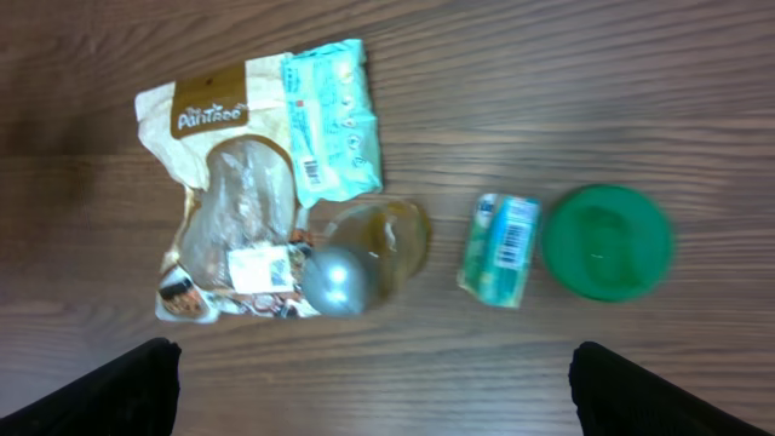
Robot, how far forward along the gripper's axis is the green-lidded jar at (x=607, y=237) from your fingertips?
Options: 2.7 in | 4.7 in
4.7 in
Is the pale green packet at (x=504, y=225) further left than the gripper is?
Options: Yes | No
No
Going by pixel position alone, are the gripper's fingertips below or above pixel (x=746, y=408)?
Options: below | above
above
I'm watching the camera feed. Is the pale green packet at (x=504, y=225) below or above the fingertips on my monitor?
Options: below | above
above
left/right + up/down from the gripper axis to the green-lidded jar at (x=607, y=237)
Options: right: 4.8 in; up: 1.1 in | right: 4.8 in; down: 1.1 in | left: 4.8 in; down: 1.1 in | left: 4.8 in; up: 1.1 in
right: 4.8 in; down: 1.1 in
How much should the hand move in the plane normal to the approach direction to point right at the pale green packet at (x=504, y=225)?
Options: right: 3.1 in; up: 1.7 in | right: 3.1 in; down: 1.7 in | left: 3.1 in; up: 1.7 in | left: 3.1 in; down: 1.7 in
right: 3.1 in; down: 1.7 in
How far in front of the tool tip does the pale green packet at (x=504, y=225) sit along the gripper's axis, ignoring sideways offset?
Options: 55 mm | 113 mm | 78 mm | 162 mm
162 mm
